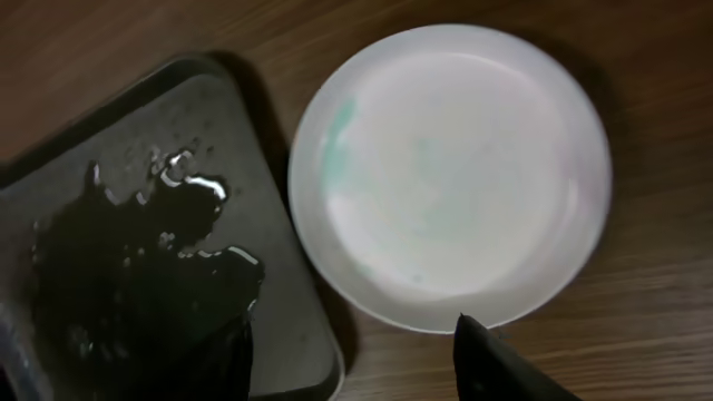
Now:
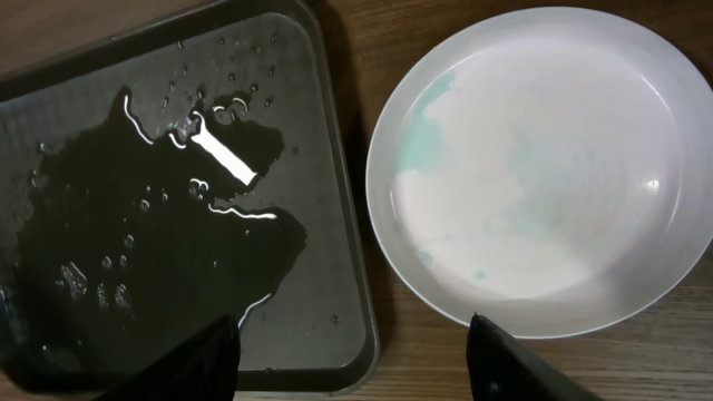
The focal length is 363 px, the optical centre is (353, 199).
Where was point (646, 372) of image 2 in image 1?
[591, 347]
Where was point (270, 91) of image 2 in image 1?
[208, 143]
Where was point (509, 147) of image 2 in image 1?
[419, 157]
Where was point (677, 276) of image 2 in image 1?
[585, 252]
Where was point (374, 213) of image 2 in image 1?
[309, 238]
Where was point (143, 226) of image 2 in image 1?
[128, 281]
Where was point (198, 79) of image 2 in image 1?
[149, 143]
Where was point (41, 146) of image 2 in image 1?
[35, 224]
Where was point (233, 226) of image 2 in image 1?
[202, 268]
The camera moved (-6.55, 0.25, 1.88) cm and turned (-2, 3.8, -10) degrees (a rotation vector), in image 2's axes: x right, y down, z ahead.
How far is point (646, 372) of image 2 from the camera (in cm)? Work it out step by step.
In image 1: (591, 347)
Lens distortion: small
With the camera's turn undone = (591, 347) rotated by (2, -3.8, 10) degrees = (529, 362)
Parallax in x = 529 - 646 = -117 px
Pixels from centre = 529 - 353 = 176 px
Depth = (focal length · move right - pixels from centre · move ahead) / parallax = (363 · (-6.55) - 176 · 1.88) / (-117) = (-2377.65 - 330.88) / (-117) = -2708.53 / (-117) = 23.1 cm
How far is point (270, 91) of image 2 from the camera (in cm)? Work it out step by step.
In image 1: (208, 143)
Lens distortion: small
With the camera's turn undone = (208, 143) rotated by (2, -3.8, 10) degrees = (192, 101)
Parallax in x = 192 - 270 = -78 px
Pixels from centre = 192 - 353 = -161 px
Depth = (focal length · move right - pixels from centre · move ahead) / parallax = (363 · (-6.55) - (-161) · 1.88) / (-78) = (-2377.65 - (-302.68)) / (-78) = -2074.97 / (-78) = 26.6 cm
